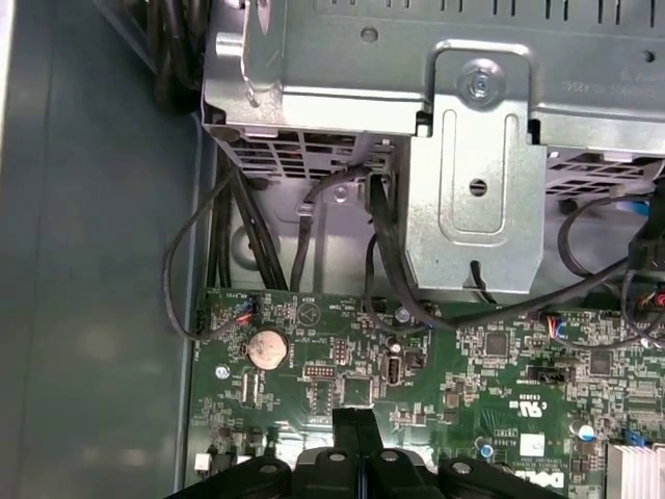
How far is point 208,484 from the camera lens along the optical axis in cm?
9.0

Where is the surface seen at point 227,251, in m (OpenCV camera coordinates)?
(-0.059, -0.002, 0.235)

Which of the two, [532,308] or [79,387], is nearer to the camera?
[79,387]

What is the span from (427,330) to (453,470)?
0.125 meters

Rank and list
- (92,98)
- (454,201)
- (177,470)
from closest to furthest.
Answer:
(92,98)
(454,201)
(177,470)

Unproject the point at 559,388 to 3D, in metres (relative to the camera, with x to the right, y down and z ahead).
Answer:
(0.124, 0.073, 0.222)

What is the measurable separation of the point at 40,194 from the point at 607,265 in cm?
27.2

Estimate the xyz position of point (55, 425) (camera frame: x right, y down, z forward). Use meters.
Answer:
(-0.075, 0.047, 0.111)

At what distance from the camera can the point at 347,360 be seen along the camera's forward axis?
0.220m

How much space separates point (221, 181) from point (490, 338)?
0.536 feet

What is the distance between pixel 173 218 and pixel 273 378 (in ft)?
0.320

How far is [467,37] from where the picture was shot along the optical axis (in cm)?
14.3

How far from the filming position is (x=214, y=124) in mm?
146

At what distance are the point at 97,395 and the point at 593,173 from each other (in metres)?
0.213

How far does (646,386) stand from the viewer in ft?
0.730

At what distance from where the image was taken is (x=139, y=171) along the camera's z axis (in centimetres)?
15.2

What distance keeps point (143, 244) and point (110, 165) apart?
3.8 centimetres

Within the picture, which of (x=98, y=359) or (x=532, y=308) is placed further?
(x=532, y=308)

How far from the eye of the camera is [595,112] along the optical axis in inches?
5.66

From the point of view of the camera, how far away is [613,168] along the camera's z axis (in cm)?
17.4

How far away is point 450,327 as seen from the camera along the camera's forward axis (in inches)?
7.90

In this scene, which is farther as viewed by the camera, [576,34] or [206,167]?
[206,167]

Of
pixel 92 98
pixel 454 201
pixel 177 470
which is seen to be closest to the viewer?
pixel 92 98
